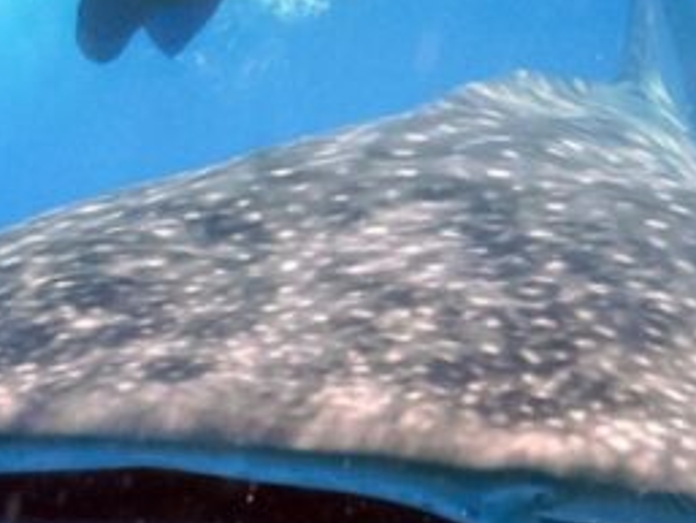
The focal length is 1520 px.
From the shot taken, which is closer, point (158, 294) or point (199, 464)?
point (199, 464)

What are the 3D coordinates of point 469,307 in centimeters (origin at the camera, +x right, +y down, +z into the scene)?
(20, 8, 256)

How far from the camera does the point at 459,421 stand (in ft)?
6.72

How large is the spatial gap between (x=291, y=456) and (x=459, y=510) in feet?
0.81

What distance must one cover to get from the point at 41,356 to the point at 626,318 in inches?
38.9

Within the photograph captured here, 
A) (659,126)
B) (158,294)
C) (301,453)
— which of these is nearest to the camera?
(301,453)

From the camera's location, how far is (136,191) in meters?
3.77

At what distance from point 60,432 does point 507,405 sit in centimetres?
62

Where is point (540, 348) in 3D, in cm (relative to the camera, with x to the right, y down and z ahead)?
(30, 14, 239)

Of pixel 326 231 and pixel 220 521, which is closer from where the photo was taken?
pixel 220 521

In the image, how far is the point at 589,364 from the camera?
2.36m

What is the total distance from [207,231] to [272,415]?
1.15 metres

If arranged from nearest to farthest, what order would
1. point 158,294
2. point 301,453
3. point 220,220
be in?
point 301,453
point 158,294
point 220,220

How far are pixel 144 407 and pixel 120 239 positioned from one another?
1.12 m

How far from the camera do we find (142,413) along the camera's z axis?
1984 millimetres

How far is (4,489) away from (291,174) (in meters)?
1.43

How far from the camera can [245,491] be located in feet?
7.44

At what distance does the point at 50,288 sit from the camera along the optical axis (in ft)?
9.01

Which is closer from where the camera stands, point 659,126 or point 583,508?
point 583,508

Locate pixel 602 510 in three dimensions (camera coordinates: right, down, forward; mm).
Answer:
(340, 334, 2052)

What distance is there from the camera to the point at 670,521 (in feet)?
6.88

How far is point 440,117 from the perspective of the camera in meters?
4.54

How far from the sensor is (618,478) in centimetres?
204
